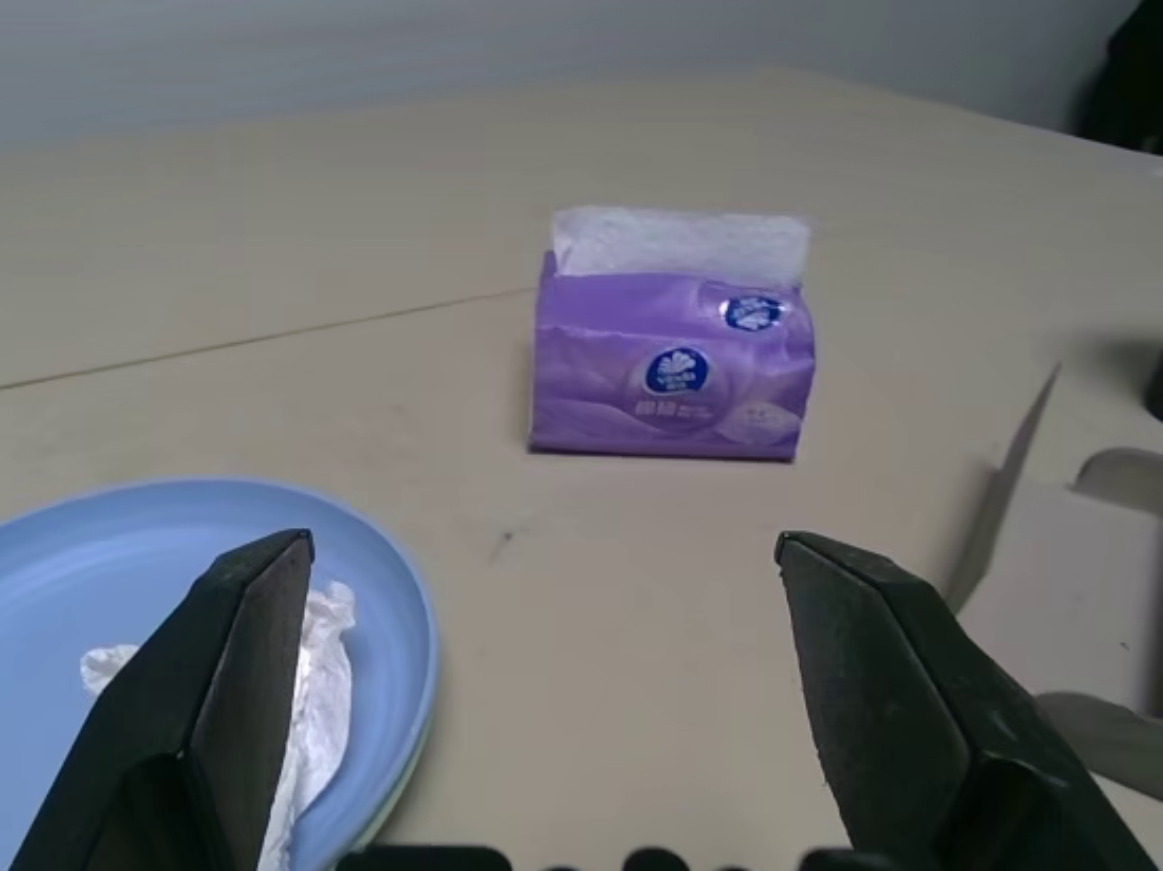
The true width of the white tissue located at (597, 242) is 1.0 in.
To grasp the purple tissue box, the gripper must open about 3.0 in.
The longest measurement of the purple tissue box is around 4.4 in.
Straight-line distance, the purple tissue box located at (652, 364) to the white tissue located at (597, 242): 2.6 in.
